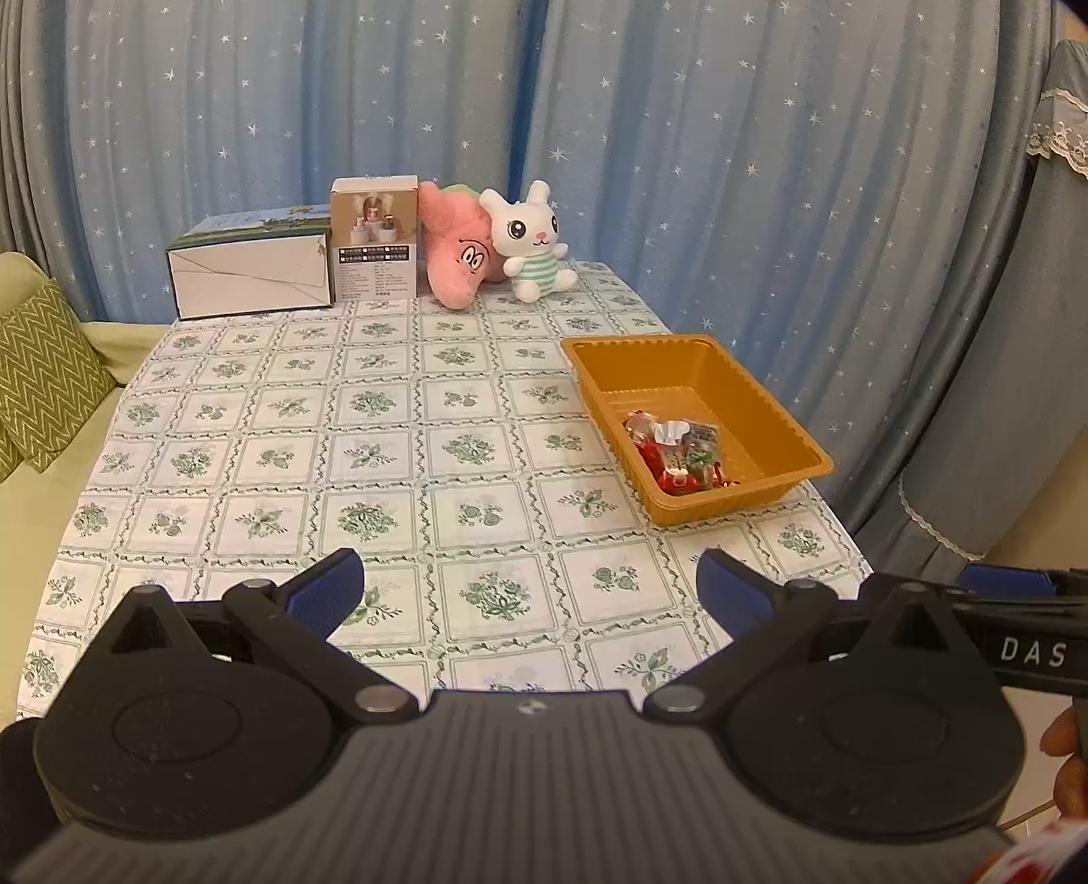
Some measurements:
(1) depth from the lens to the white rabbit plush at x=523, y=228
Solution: The estimated depth of the white rabbit plush at x=523, y=228 from the camera is 741 mm.
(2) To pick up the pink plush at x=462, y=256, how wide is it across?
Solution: To grasp the pink plush at x=462, y=256, the gripper must open about 109 mm.
